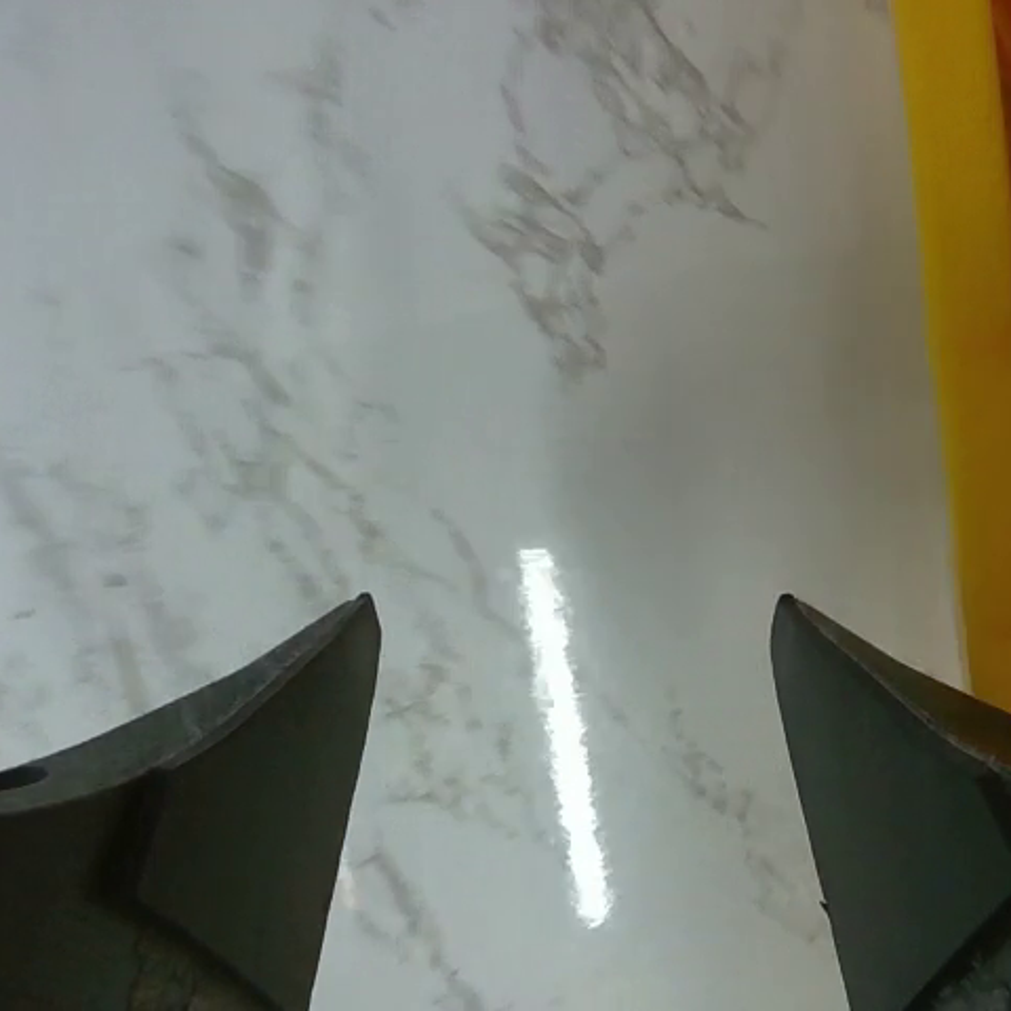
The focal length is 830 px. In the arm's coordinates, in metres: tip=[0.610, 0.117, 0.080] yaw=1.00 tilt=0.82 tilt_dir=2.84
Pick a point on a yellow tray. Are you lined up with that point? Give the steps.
Yellow tray: pixel (955, 316)
Spot straight below the gripper: (635, 576)
Error right in the picture ≈ 0.070 m
Error up in the picture ≈ 0.058 m
Picture right, in the arm's axes = (cos(yaw), sin(yaw)) = (cos(1.00), sin(1.00)) = (0.540, 0.841)
Picture up, in the arm's axes = (-sin(yaw), cos(yaw)) = (-0.841, 0.540)
Move = error right * picture right + error up * picture up = 0.070 * (0.540, 0.841) + 0.058 * (-0.841, 0.540) = (-0.011, 0.090) m
Target = tip + move = (0.610, 0.117) + (-0.011, 0.090) = (0.599, 0.207) m
Distance to move = sqrt((-0.011)^2 + 0.090^2) = 0.091 m
Lined up (within 0.02 m)? 0.091 >= 0.02, so no
